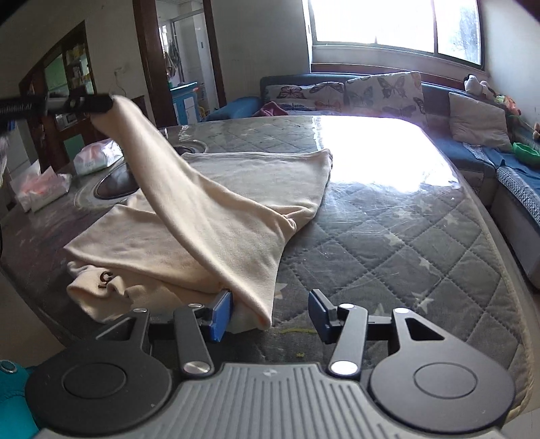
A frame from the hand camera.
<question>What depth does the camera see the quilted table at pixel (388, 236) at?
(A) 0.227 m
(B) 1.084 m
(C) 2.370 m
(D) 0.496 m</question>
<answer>(A) 0.227 m</answer>
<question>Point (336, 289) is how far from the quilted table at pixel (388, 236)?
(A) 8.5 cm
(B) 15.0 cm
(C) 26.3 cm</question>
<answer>(A) 8.5 cm</answer>
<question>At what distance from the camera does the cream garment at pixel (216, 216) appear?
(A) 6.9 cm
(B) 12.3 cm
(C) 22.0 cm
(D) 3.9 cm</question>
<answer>(C) 22.0 cm</answer>
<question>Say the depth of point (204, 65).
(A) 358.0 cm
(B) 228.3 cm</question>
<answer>(A) 358.0 cm</answer>
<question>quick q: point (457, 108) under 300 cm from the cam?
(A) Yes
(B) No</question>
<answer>(A) Yes</answer>
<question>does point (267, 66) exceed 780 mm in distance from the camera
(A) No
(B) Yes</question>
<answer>(B) Yes</answer>
